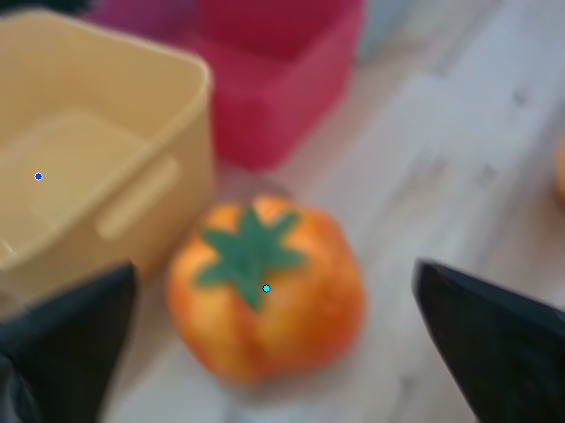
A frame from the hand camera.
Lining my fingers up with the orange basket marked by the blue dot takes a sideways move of 0.158 m to the left.
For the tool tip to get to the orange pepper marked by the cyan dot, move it 0.002 m to the left, 0.013 m down and 0.018 m forward.
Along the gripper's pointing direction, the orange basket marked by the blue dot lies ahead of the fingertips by 0.171 m.
